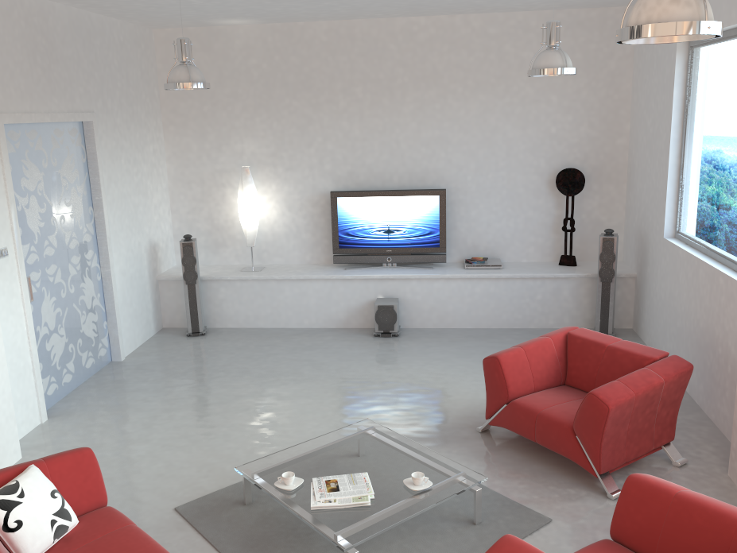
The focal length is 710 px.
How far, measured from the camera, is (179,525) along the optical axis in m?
4.38

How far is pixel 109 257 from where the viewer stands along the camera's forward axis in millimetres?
7149

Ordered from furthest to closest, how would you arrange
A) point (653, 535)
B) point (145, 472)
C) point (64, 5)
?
point (64, 5), point (145, 472), point (653, 535)

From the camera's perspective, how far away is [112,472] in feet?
16.6

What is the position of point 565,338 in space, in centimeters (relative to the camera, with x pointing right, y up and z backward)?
(155, -49, -556)

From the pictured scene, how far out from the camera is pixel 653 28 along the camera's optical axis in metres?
2.59

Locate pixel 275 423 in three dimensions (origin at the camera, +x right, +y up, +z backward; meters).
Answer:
(-0.77, -1.21, -5.79)

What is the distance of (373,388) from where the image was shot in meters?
6.47

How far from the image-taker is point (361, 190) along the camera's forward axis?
335 inches

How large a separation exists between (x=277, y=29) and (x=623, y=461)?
605 cm

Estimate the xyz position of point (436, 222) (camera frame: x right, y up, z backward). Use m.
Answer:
(0.80, 0.63, -8.27)

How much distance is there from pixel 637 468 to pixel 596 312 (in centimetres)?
296

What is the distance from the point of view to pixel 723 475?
4.78m

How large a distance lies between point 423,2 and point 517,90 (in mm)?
1685

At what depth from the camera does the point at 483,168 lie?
831 cm

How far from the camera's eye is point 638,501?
3404 millimetres

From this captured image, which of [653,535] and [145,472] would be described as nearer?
[653,535]

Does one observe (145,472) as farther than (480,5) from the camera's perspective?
No

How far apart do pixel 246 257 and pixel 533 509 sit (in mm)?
5391

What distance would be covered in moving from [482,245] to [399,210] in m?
1.11

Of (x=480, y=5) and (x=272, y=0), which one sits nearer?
(x=272, y=0)

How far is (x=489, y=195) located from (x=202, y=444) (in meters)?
4.59

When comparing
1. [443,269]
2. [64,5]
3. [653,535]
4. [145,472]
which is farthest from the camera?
[443,269]
